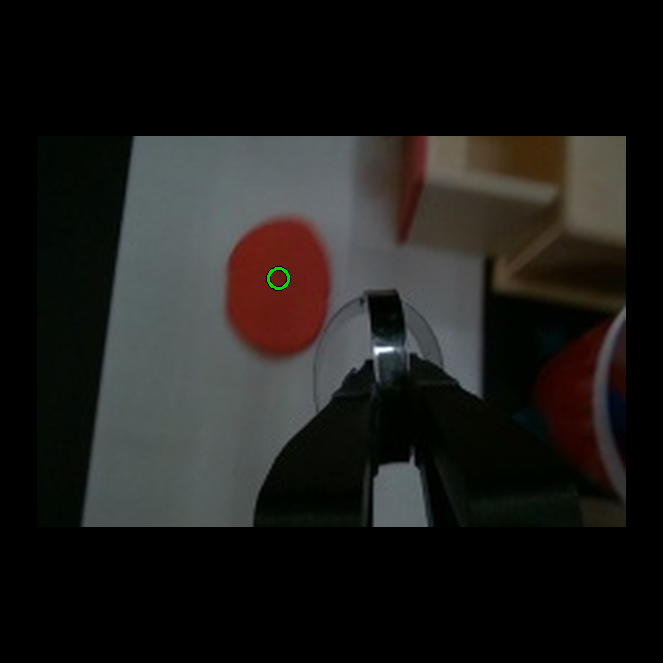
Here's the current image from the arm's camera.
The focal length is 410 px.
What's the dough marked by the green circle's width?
The dough marked by the green circle: about 69 mm.
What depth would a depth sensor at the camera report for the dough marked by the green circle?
Maybe 288 mm.
